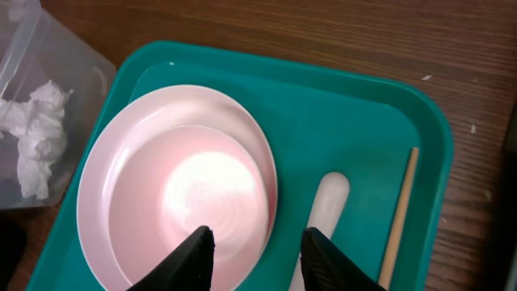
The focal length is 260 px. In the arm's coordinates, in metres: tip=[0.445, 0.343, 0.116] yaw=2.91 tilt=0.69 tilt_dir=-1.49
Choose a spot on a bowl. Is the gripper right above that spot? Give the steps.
Bowl: pixel (202, 198)
Where the gripper would land: (291, 221)
Error right in the picture ≈ -0.076 m
Error up in the picture ≈ 0.017 m
Picture right, in the arm's axes = (cos(yaw), sin(yaw)) = (cos(2.91), sin(2.91)) = (-0.973, 0.230)
Picture up, in the arm's axes = (-sin(yaw), cos(yaw)) = (-0.230, -0.973)
Move = error right × picture right + error up × picture up = -0.076 × (-0.973, 0.230) + 0.017 × (-0.230, -0.973) = (0.070, -0.034) m
Goal = tip + move = (0.445, 0.343) + (0.070, -0.034) = (0.515, 0.309) m
Length of the move = √(0.070² + (-0.034)²) = 0.078 m
Lined up (within 0.02 m)? 0.078 ≥ 0.02, so no
